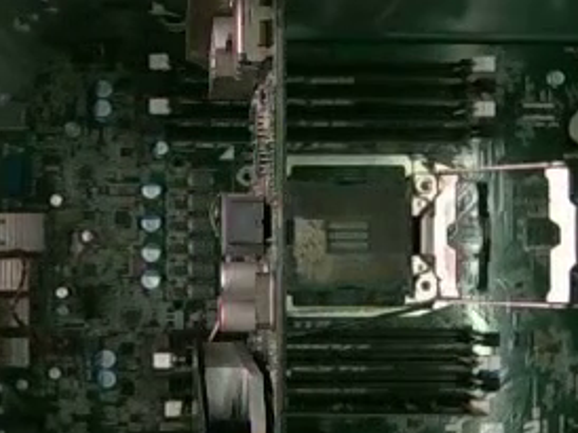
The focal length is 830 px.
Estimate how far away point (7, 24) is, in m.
0.284
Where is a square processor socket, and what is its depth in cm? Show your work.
Pixel: (351, 205)
Opposite edges: (350, 158), (354, 310)
Span in pixels = sqrt((354 - 350)^2 + (310 - 158)^2) = 152 px
True span ≈ 7.1 cm
Depth = focal length * true span / span in pixels = 830 * 7.1 / 152 = 38.8 cm
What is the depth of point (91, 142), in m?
0.390
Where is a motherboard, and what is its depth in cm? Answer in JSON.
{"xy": [467, 286], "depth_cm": 38.6}
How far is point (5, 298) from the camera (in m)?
0.373
